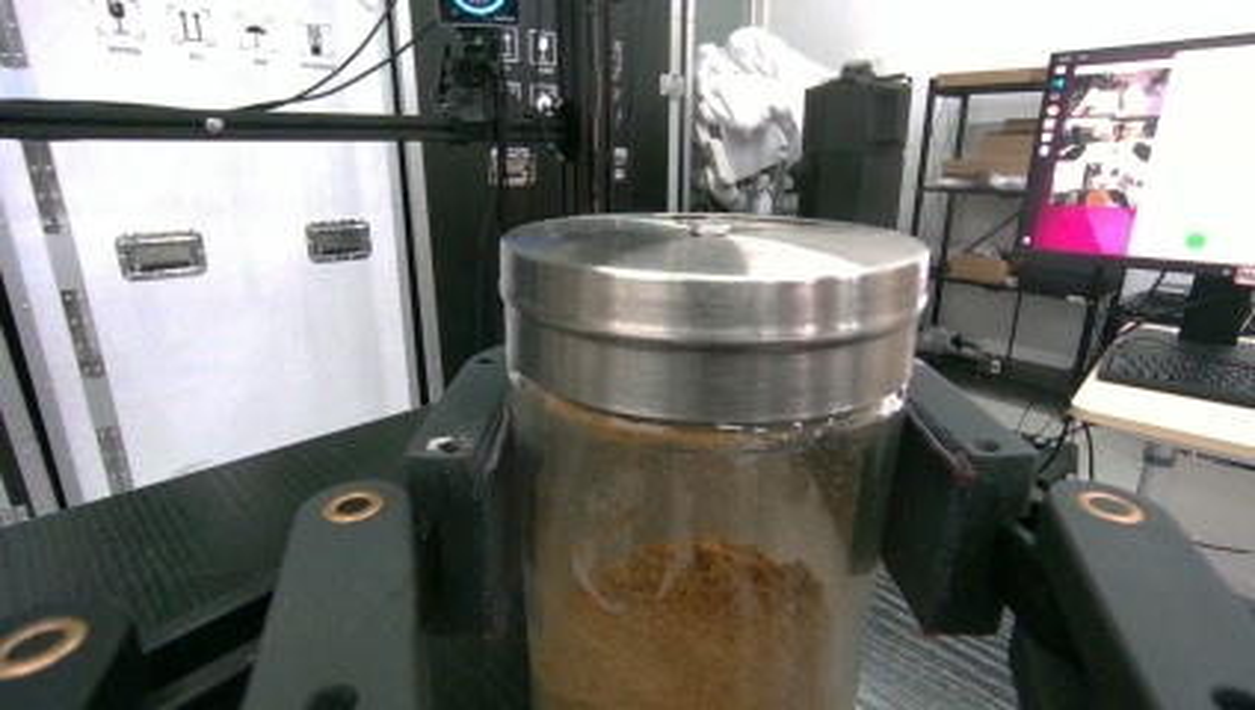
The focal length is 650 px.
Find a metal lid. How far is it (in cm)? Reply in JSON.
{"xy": [729, 318], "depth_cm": 6.1}
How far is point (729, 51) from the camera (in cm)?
260.2
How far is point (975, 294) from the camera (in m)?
2.83
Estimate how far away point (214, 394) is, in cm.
156.8
